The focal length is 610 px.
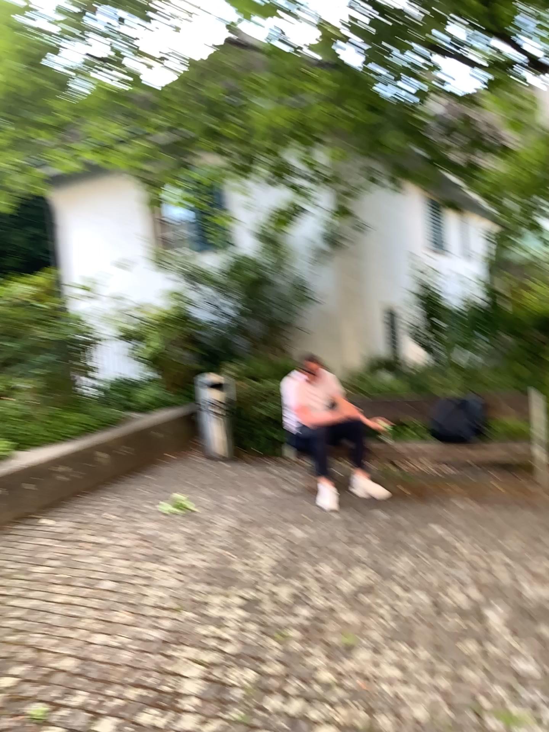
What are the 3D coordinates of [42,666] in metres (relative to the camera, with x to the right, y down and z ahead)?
(-0.93, 1.25, 2.46)

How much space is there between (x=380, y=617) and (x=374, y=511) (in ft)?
4.45

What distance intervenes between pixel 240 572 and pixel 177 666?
2.80ft

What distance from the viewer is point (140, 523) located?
4.09 meters

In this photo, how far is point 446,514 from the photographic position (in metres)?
3.79

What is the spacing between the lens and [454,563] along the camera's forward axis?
10.2 ft

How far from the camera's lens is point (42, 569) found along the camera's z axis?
136 inches

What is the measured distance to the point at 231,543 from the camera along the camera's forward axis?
3623mm

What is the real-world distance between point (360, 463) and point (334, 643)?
8.05 ft

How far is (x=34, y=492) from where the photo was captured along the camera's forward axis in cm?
475

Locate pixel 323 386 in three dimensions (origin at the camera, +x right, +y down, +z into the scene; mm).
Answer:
(397, 223, 4840)

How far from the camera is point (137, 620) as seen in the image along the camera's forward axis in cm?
277

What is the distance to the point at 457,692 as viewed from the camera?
2078 mm

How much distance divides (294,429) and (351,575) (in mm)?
1765

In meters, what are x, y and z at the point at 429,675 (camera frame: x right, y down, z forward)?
(0.56, 1.14, 2.19)

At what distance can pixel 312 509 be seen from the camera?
13.5 feet
